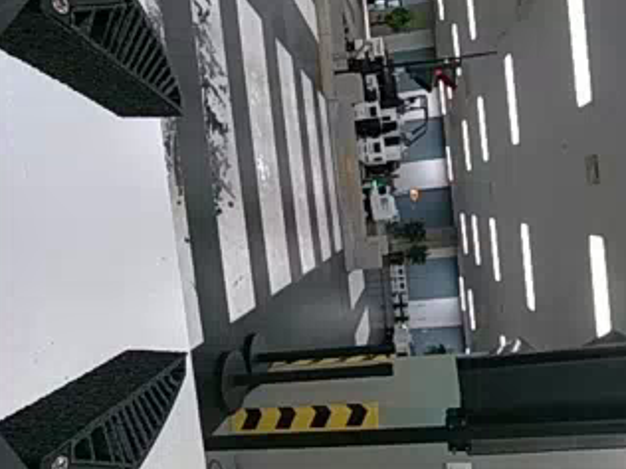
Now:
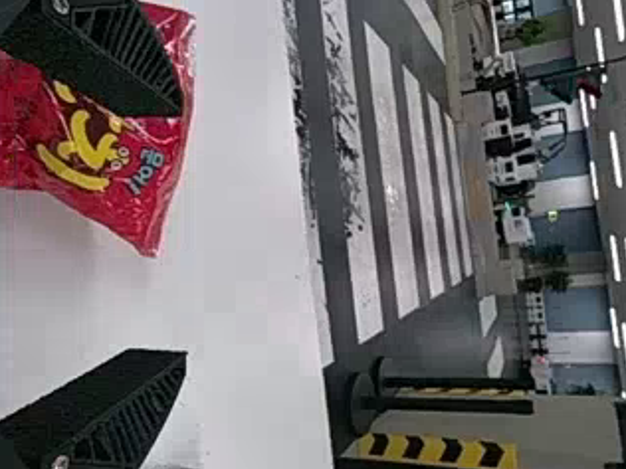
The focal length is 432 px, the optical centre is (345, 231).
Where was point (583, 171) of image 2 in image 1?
[440, 154]
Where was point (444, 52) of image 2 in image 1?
[317, 29]
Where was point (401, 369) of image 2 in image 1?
[273, 344]
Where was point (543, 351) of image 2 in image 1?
[405, 318]
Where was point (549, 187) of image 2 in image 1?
[411, 167]
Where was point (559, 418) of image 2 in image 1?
[414, 376]
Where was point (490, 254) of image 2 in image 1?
[358, 230]
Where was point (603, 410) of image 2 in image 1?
[447, 365]
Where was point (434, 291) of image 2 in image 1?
[306, 267]
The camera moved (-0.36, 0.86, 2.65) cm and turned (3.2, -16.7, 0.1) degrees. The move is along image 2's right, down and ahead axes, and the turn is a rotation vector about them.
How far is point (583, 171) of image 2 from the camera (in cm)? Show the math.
In image 1: (440, 154)
Lens distortion: small
Corrected for the turn = (440, 154) rotated by (-3.2, 16.7, -0.1) degrees = (584, 171)
Shift in x = 584 - 583 = 1 px, too small to triangulate
Estimated depth ≈ 1188.8 cm
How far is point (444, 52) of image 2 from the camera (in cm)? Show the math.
In image 1: (317, 29)
Lens distortion: small
Corrected for the turn = (317, 29) rotated by (-3.2, 16.7, -0.1) degrees = (443, 53)
Shift in x = 443 - 444 = -1 px, too small to triangulate
Estimated depth ≈ 610.9 cm
